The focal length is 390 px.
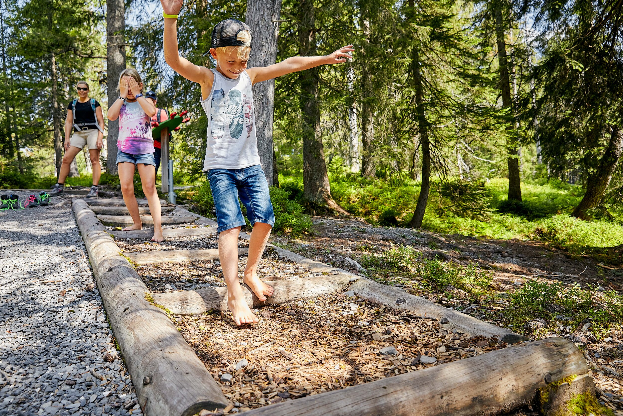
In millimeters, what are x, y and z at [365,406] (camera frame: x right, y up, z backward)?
(201, -734, -1455)

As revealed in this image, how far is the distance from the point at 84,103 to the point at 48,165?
41.0 m

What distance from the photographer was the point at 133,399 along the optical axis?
1.74 m

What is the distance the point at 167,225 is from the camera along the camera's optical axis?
614 cm

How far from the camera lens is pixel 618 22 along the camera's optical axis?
738 centimetres

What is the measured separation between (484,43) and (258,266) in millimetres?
11838

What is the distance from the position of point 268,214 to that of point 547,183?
21724 millimetres

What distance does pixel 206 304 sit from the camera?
278cm

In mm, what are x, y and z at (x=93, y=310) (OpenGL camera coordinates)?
(-1526, -715, -2758)

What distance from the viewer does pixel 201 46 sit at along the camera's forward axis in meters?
9.71

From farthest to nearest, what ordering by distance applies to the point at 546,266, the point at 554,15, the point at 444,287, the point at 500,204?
the point at 500,204 > the point at 554,15 > the point at 546,266 > the point at 444,287

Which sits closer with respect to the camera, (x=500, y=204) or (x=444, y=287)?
(x=444, y=287)

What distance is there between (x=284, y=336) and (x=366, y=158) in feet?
32.9

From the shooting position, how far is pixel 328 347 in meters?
2.31

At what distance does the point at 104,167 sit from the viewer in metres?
19.7

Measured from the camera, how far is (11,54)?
47.4ft

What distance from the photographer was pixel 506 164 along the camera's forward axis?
80.5 ft

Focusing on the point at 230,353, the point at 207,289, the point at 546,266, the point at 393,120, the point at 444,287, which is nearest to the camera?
the point at 230,353

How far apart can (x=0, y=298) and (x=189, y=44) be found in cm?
978

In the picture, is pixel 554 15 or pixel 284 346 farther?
pixel 554 15

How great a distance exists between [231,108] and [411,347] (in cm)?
196

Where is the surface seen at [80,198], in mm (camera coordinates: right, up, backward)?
(-4785, 196, -8133)

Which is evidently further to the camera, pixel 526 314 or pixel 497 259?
pixel 497 259
